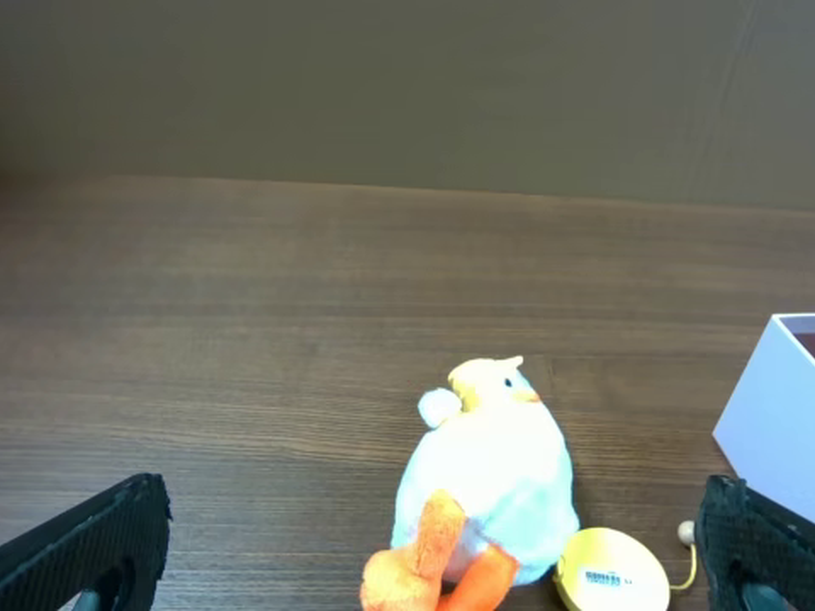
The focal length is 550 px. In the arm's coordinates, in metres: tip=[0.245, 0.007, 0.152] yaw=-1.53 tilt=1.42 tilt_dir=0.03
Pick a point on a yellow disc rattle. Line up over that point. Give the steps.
Yellow disc rattle: pixel (610, 574)
Where the gripper would land: below the image
Error right in the image ≈ 0.088 m
Error up in the image ≈ 0.076 m
Image right, in the arm's axes = (cos(yaw), sin(yaw)) = (cos(-1.53), sin(-1.53)) = (0.041, -0.999)
Image up, in the arm's axes = (-sin(yaw), cos(yaw)) = (0.999, 0.041)
Move = error right × image right + error up × image up = 0.088 × (0.041, -0.999) + 0.076 × (0.999, 0.041) = (0.080, -0.085) m
Target = tip + move = (0.245, 0.007) + (0.080, -0.085) = (0.325, -0.078) m
Distance to move = √(0.080² + (-0.085)²) = 0.117 m
Lined up before the move (within 0.02 m)? 0.117 ≥ 0.02, so no
